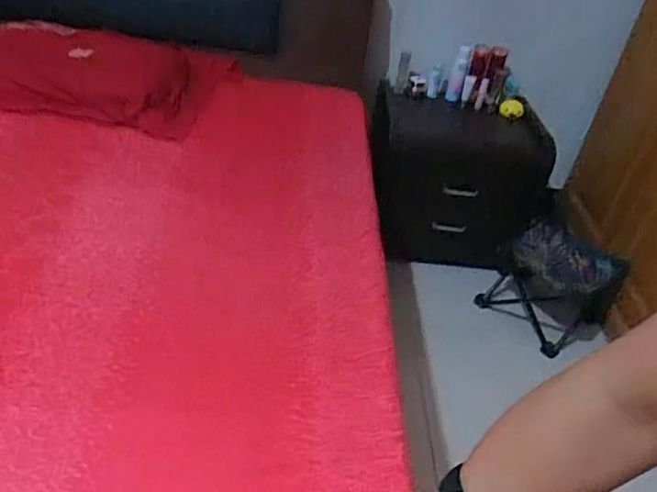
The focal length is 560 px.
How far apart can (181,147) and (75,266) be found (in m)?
0.43

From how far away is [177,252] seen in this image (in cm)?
103.9

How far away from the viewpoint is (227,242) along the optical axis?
3.512ft

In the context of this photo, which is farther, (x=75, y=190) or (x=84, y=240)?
(x=75, y=190)

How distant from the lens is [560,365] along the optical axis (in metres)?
1.73

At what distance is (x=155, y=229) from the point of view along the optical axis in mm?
1091

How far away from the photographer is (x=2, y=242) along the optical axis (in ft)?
3.17

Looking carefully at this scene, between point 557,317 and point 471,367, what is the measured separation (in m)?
0.30

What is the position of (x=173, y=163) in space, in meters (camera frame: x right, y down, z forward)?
(-0.340, -0.181, 1.241)

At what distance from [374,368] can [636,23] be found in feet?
5.74

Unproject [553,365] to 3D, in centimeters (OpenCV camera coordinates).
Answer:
(68.1, 36.2, 170.4)

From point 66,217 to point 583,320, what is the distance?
145.7cm

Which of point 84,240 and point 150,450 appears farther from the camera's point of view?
point 84,240

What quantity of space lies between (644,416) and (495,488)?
12.1 cm

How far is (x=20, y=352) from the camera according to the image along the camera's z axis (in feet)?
2.58

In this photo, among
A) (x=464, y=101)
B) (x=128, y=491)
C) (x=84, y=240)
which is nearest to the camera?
(x=128, y=491)

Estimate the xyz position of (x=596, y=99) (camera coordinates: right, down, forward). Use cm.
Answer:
(101.8, -55.5, 213.9)

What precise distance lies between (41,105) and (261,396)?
1059 millimetres

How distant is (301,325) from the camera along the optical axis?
0.89m

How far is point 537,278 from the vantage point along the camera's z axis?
167.7cm

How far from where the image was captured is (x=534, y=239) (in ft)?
5.77

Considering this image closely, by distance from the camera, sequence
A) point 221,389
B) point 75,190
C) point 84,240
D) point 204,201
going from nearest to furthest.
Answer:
1. point 221,389
2. point 84,240
3. point 75,190
4. point 204,201
